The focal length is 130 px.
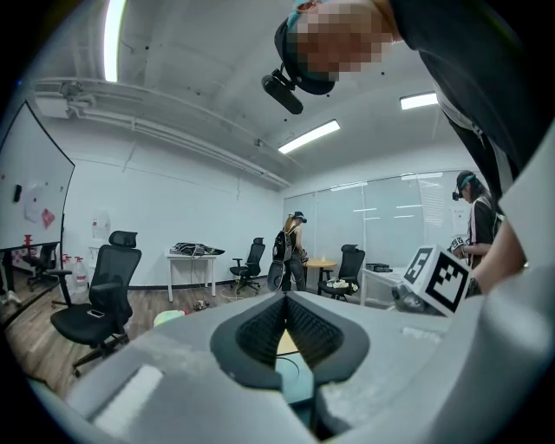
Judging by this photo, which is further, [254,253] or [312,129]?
[254,253]

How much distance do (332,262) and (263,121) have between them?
320.1 cm

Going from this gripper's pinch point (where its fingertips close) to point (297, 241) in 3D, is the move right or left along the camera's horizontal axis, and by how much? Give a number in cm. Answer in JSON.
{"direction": "right", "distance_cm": 23.8}

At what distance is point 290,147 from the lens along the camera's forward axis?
216.1 centimetres

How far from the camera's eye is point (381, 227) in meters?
1.930

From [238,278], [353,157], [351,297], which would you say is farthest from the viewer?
[238,278]

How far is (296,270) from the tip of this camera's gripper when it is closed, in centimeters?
181.5

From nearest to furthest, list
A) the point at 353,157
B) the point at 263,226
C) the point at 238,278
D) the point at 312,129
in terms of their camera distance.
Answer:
the point at 312,129 < the point at 353,157 < the point at 238,278 < the point at 263,226

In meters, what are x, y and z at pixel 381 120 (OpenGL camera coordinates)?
(2.013, 2.099, -1.794)

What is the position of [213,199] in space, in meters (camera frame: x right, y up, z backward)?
(-1.375, 0.524, -2.524)

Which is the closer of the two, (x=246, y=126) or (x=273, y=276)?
(x=273, y=276)

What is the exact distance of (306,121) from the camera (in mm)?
2290

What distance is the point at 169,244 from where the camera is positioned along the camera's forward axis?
1.902 m

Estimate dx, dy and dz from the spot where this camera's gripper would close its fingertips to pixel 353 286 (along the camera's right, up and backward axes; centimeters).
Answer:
(101.7, -81.0, -149.0)

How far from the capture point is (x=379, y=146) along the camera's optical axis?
6.634 feet

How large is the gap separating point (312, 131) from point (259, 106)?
124.5cm

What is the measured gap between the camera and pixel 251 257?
2.682 m

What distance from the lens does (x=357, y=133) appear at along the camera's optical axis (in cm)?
232.1

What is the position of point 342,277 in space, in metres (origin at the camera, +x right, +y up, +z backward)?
(1.007, -0.835, -1.905)

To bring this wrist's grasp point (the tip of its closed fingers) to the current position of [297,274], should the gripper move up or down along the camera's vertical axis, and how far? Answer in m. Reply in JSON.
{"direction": "down", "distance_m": 0.663}

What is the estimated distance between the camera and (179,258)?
164.2cm

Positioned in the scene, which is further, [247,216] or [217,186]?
[247,216]

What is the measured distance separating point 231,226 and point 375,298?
3133 mm

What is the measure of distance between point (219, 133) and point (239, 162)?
97.8 centimetres

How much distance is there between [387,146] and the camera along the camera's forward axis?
75.45 inches

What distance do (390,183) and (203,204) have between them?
353.9cm

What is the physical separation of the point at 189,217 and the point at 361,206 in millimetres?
3237
